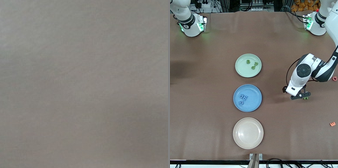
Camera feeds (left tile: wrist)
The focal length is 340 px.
- point-to-point distance pixel 65,114–pixel 23,73 (metres): 0.030
- point-to-point distance pixel 33,86–pixel 162,9 (metres): 0.073
- point-to-point distance pixel 96,43–pixel 96,119 (metres): 0.037
- depth reading for pixel 162,9 (metres): 0.166
- lens-to-pixel 26,31 distance (metres): 0.171
